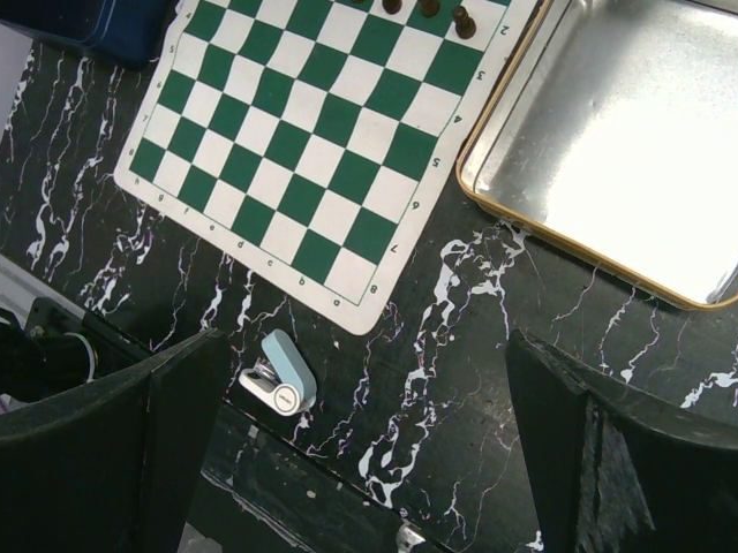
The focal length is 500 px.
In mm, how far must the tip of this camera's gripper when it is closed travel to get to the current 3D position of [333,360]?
275

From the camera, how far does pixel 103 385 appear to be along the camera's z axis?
0.098 metres

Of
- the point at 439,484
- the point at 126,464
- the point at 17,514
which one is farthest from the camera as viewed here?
the point at 439,484

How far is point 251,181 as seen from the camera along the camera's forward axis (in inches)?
18.10

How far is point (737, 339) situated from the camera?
0.992ft

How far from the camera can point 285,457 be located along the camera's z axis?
434 millimetres

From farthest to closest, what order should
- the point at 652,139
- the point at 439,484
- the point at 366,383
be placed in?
1. the point at 366,383
2. the point at 439,484
3. the point at 652,139

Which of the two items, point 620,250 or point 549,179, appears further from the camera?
point 549,179

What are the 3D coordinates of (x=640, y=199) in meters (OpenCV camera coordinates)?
(0.182, -0.052, 0.327)

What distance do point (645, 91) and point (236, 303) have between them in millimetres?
366

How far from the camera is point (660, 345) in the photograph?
32.0 cm

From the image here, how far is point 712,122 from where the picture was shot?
31.3 cm

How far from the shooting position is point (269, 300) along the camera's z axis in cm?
44.7

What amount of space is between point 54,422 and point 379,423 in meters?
0.339

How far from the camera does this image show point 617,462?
0.077 meters

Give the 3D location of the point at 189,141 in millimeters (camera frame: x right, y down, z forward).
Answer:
(-174, -131, 493)

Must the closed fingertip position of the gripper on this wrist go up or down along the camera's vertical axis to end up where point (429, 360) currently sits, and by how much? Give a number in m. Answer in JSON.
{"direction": "down", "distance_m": 0.045}

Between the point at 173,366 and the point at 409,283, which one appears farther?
the point at 409,283

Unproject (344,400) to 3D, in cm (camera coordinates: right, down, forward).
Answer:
(-2.0, 10.2, 41.2)

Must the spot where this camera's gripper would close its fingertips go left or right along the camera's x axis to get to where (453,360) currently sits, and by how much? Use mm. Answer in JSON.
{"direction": "right", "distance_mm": 66}

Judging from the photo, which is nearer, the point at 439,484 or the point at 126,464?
the point at 126,464

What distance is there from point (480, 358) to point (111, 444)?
0.310 m

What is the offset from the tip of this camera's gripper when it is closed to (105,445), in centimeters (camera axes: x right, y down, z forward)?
(-4.3, 1.0, -6.3)

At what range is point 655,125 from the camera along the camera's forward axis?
0.326 metres

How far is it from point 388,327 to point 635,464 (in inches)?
12.97

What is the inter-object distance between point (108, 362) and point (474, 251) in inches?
15.18
